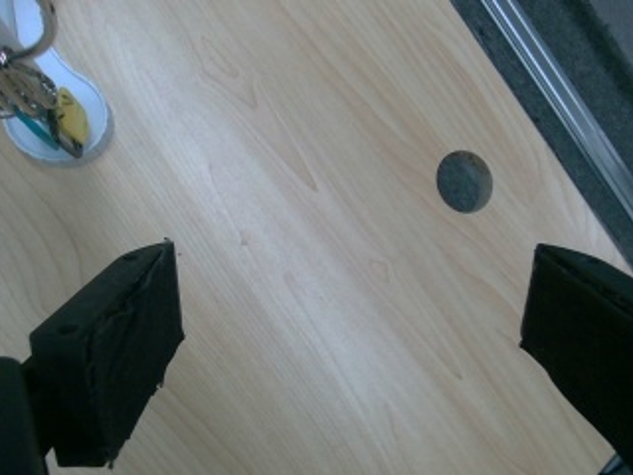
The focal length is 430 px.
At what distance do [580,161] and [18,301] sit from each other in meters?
1.263

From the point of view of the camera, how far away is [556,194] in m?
0.361

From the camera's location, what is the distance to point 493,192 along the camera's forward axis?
0.346 metres

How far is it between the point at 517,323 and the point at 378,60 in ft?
0.764

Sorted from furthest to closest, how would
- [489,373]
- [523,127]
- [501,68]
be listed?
[501,68] > [523,127] > [489,373]

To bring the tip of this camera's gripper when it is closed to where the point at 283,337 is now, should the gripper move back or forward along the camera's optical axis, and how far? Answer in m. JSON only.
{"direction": "forward", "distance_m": 0.179}

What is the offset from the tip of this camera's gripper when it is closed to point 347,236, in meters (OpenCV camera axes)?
(0.014, -0.007, 0.199)

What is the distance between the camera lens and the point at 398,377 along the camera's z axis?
31.1cm

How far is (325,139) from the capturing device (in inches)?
12.32

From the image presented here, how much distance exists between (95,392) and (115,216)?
0.234m

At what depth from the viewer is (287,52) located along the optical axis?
31.2 cm

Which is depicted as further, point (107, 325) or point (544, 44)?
point (544, 44)

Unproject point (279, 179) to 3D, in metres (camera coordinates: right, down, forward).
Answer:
(-0.026, -0.041, 0.302)

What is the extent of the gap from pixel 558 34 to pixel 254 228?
1244mm

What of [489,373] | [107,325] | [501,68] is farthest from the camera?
[501,68]

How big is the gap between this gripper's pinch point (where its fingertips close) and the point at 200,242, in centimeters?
19.1

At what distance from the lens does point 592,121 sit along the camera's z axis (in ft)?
3.786

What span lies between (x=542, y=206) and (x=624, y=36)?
3.938ft

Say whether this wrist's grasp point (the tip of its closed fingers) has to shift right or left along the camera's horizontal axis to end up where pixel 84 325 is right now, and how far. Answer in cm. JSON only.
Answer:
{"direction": "left", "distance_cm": 4.2}

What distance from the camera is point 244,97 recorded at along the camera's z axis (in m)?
0.301

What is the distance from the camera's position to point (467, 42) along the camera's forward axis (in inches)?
13.77

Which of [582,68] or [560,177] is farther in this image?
[582,68]

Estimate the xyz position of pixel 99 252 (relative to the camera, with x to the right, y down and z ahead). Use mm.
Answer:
(-136, 9, 268)

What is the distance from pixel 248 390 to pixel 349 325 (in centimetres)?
8.1

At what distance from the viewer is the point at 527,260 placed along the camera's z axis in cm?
34.9

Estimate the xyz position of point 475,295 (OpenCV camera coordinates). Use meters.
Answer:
(0.123, 0.045, 0.334)

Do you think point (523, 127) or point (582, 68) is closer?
point (523, 127)
